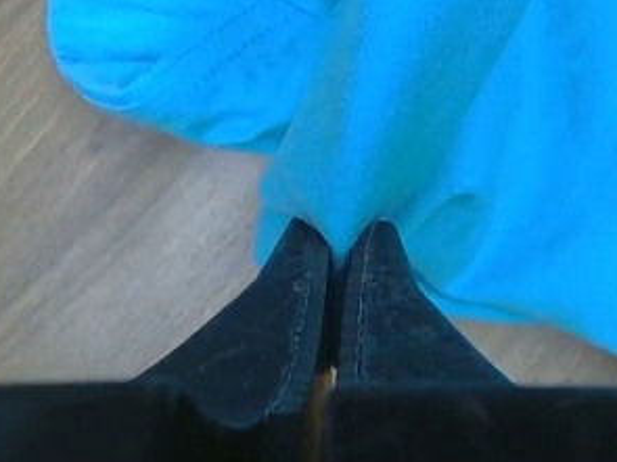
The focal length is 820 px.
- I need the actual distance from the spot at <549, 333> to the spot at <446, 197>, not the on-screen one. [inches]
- Best guess: 2.6in.
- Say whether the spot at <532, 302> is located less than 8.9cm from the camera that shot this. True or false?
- False
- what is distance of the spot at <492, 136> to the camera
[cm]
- I'd estimate 18.1cm.
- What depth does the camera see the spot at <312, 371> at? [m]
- It's 0.082m away.
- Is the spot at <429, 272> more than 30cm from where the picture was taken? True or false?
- False
